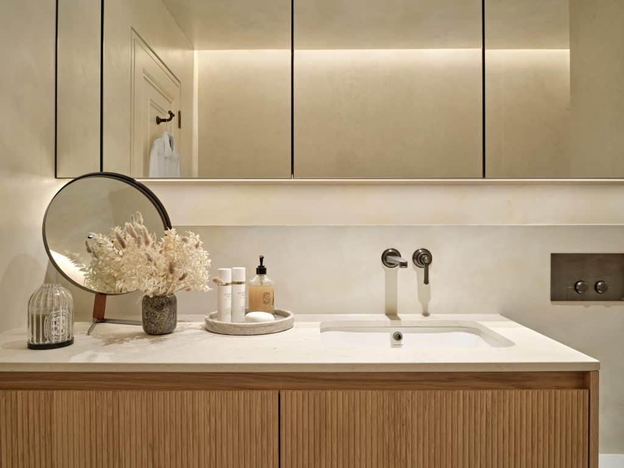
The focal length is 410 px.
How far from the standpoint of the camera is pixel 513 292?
1389mm

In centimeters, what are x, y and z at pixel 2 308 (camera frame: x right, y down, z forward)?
(-84, 20, 111)

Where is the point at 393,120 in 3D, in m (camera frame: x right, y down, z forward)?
(0.27, -0.37, 1.35)

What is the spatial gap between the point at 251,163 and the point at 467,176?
70 cm

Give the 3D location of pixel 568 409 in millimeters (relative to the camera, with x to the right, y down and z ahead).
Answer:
(552, 378, 889)

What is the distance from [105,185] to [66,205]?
0.40ft

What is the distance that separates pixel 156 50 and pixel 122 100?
199 mm

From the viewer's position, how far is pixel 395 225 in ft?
4.53

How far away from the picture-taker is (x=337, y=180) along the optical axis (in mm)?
1345

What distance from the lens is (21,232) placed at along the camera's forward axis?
118 cm

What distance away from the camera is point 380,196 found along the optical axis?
1.37m

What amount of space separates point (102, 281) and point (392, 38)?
1190mm

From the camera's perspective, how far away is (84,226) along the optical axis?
4.13 feet

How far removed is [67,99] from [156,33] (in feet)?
1.17

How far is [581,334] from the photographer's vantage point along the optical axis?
1392 mm

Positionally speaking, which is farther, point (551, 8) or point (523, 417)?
point (551, 8)

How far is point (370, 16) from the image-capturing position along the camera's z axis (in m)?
1.36

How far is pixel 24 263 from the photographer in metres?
1.19

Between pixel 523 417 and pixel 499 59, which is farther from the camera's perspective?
pixel 499 59

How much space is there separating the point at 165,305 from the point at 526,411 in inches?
35.5
